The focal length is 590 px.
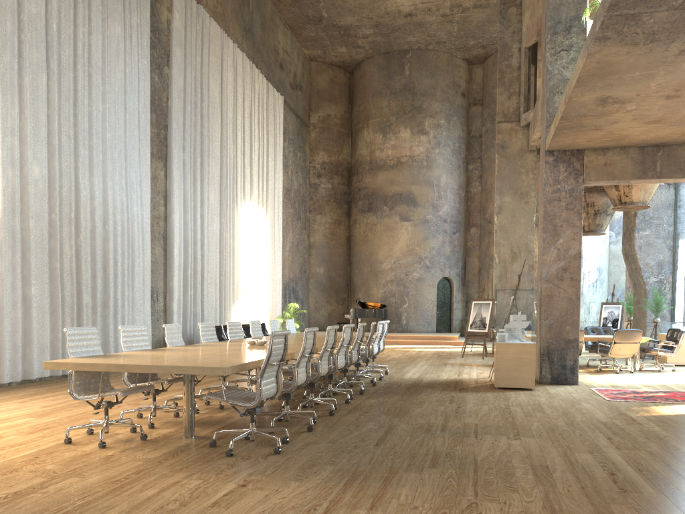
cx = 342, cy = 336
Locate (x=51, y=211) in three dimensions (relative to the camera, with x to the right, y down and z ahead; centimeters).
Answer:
(-474, -204, 956)

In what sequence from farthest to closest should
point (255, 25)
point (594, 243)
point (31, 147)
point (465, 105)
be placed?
point (465, 105) → point (594, 243) → point (255, 25) → point (31, 147)

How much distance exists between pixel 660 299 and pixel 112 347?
41.9ft

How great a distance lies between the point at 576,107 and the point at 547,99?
2251 mm

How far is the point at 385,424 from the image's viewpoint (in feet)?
20.3

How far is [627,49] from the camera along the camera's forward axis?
234 inches

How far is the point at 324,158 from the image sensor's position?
2481 cm

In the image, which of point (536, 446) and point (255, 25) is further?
point (255, 25)

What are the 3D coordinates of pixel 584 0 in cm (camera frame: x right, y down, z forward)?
(390, -540, 945)

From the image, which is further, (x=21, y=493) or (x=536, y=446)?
(x=536, y=446)

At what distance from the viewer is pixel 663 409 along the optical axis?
7.29m

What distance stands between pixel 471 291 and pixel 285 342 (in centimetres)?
2083

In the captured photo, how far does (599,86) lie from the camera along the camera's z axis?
22.7ft

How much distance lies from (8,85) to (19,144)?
0.83 meters

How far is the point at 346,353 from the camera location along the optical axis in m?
7.91

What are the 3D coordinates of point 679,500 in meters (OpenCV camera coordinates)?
(2.15, 1.05, 3.76)

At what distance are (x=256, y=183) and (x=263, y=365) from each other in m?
14.6

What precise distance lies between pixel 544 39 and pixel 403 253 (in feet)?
45.1

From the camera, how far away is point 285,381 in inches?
243

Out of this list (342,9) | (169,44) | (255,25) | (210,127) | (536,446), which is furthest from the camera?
(342,9)

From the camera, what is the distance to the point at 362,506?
3.58 metres

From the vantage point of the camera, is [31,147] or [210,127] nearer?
[31,147]

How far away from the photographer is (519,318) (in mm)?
26801
